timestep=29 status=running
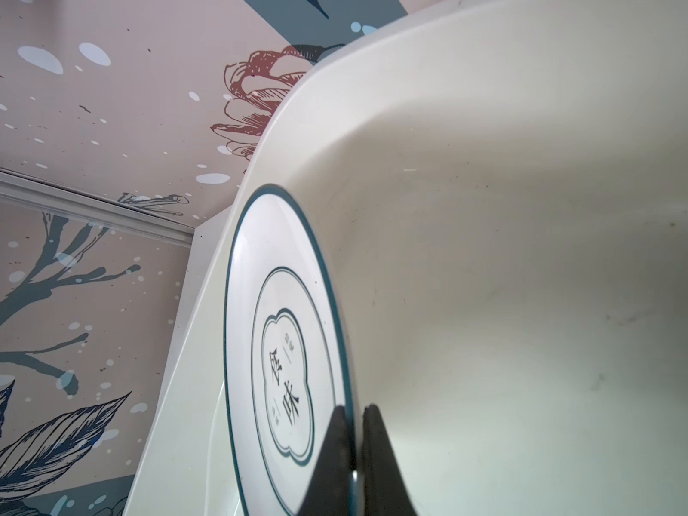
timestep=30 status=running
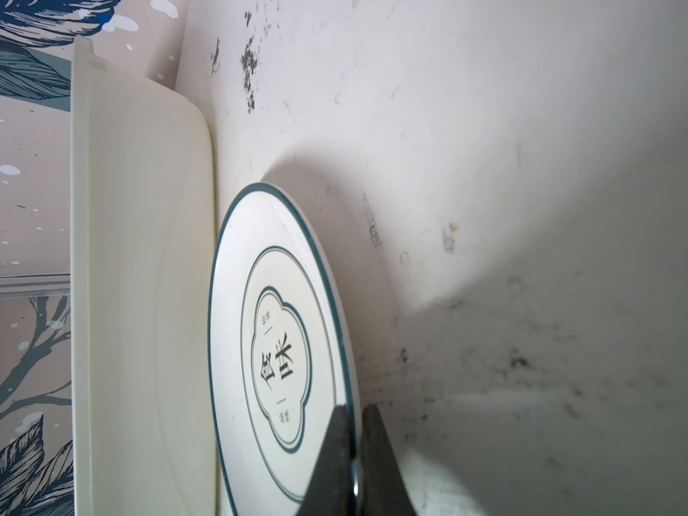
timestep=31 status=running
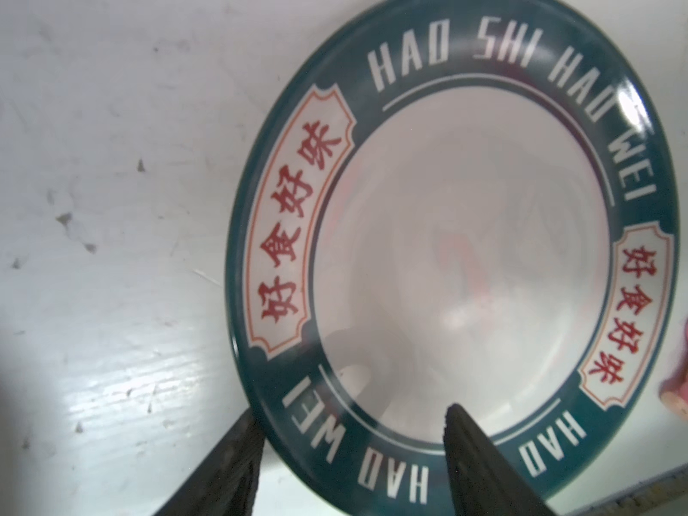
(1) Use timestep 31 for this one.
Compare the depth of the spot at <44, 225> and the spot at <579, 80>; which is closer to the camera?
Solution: spot at <44, 225>
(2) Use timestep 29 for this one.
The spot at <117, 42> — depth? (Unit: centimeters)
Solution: 26.2
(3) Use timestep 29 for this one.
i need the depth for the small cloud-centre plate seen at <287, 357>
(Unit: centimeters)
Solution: 16.7
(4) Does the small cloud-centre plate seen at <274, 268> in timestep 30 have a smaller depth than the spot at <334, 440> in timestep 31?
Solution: No.
